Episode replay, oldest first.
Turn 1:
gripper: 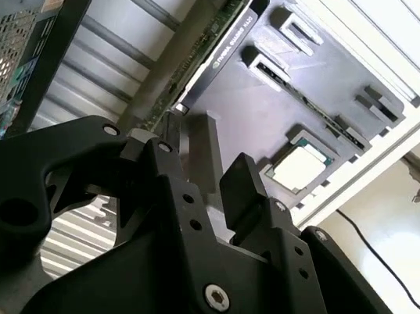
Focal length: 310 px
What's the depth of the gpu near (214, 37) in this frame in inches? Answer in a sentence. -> It's about 7.5 inches away.
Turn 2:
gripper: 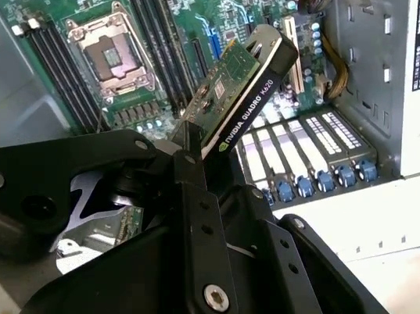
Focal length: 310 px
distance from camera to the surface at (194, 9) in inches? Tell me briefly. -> Roughly 12.9 inches.
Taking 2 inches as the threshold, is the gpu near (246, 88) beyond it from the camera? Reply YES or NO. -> YES
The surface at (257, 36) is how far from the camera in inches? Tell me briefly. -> About 5.6 inches.
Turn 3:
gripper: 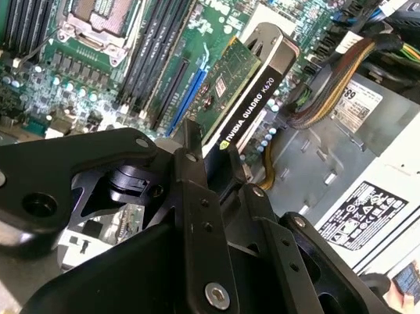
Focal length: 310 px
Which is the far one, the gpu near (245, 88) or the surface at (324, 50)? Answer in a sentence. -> The surface at (324, 50) is deeper.
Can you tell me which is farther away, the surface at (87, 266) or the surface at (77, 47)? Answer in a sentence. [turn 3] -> The more distant is the surface at (77, 47).
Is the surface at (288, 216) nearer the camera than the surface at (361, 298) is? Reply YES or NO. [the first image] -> NO
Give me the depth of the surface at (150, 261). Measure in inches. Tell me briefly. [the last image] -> Close to 2.8 inches.
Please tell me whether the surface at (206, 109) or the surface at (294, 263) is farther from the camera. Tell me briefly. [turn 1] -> Looks like the surface at (206, 109).
